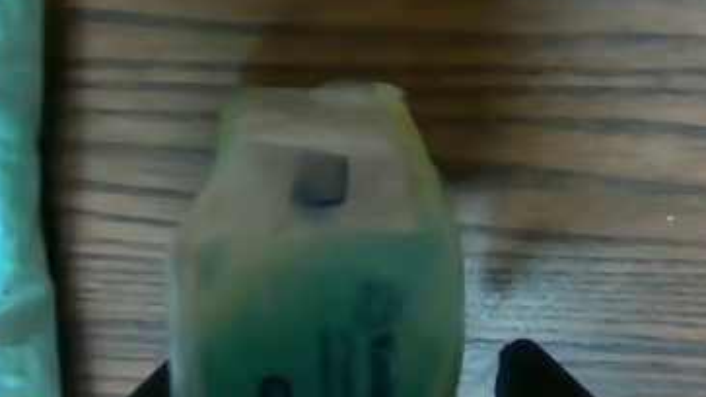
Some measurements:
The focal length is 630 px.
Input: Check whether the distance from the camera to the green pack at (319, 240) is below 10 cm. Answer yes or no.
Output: yes
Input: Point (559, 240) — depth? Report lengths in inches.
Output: It's 4.1 in away.
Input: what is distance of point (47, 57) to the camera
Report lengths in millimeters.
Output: Roughly 101 mm from the viewpoint.
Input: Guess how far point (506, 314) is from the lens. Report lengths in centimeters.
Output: 11.2 cm, roughly.
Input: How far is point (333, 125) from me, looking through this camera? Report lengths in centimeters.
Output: Its depth is about 8.0 cm.
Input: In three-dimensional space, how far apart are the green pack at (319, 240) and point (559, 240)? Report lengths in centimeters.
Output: Estimated: 5.2 cm.
